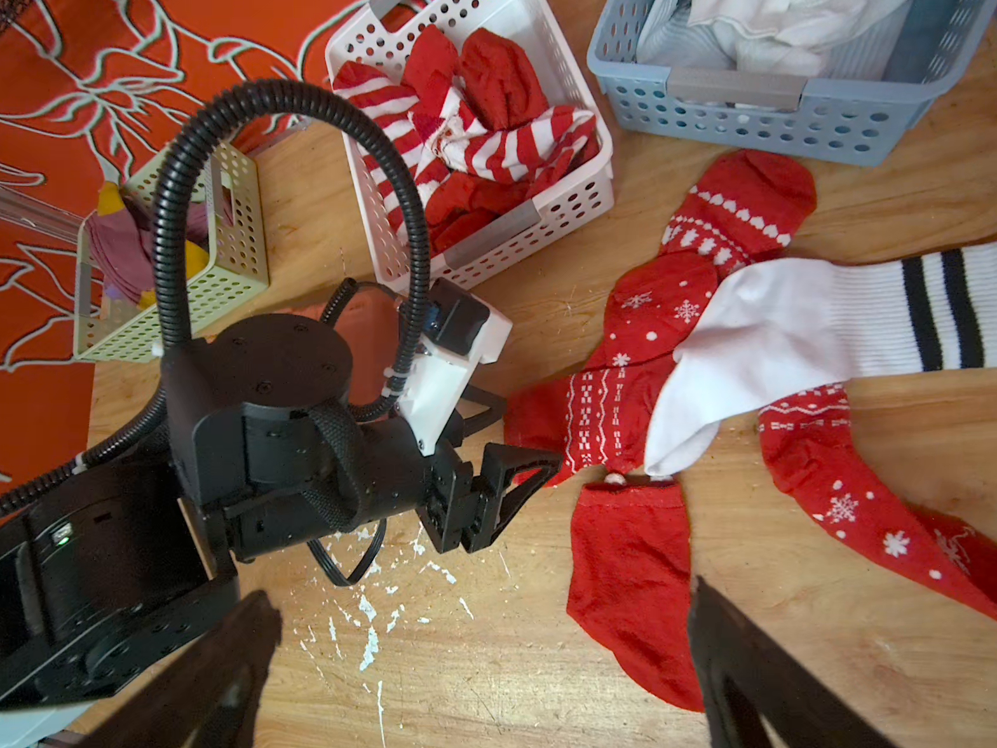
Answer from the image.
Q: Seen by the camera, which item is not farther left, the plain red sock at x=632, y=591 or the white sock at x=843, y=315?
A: The white sock.
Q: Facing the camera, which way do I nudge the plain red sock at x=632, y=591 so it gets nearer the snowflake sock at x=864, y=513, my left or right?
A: Left.
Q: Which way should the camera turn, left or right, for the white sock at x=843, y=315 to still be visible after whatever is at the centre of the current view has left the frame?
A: Right.
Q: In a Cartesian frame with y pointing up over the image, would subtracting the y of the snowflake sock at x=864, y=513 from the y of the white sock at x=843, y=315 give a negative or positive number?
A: Positive.
